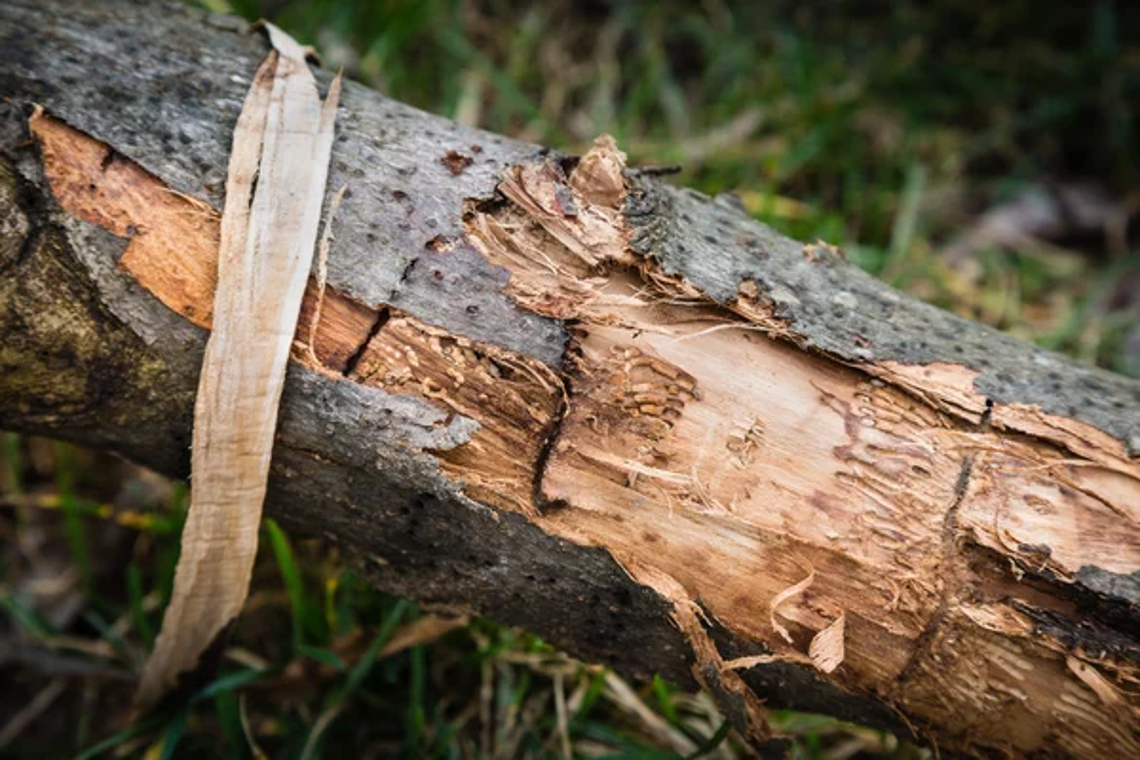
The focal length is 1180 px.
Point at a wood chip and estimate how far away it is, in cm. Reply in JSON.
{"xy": [246, 350], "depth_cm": 29.7}
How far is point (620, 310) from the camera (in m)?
0.307
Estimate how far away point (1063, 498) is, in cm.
30.1
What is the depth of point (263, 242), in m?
0.299
